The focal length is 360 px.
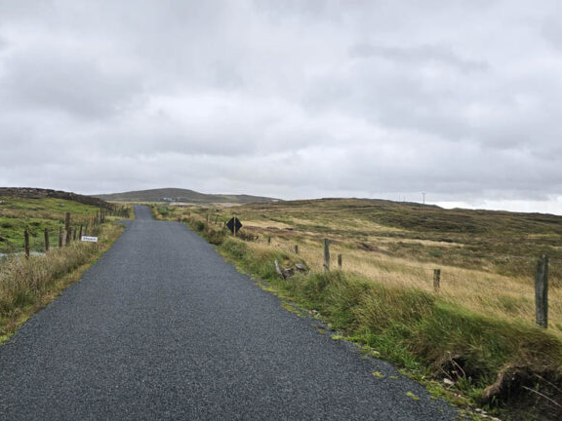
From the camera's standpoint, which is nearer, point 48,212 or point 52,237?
point 52,237

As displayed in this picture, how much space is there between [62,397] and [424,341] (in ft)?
17.5

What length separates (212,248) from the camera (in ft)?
73.0

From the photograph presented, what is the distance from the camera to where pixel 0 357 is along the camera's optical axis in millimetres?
5448

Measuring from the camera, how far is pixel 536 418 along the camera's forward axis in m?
4.07

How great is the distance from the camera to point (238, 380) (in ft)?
16.0

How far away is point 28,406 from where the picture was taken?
4.06 metres

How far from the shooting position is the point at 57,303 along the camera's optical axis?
8.79 meters

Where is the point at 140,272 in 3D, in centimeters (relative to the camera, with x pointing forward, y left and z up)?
(1362, 544, -242)

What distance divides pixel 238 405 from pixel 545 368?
151 inches

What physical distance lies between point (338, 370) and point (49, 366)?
4282mm

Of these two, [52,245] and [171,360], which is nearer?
[171,360]

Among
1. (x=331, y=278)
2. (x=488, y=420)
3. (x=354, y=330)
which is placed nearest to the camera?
(x=488, y=420)

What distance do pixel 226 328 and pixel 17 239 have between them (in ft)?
86.1

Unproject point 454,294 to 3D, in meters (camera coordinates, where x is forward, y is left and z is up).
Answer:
(7.52, -3.60, -1.77)

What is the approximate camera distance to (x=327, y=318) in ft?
27.0

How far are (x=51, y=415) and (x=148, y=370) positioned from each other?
1.37 m

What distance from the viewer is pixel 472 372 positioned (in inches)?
201

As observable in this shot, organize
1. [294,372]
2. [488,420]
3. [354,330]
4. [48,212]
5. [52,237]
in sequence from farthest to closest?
1. [48,212]
2. [52,237]
3. [354,330]
4. [294,372]
5. [488,420]

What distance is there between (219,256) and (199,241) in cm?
819

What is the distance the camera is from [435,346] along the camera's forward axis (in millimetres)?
5765

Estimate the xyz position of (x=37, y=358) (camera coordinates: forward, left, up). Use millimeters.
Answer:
(5451, 3816, -2321)

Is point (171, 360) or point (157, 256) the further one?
point (157, 256)
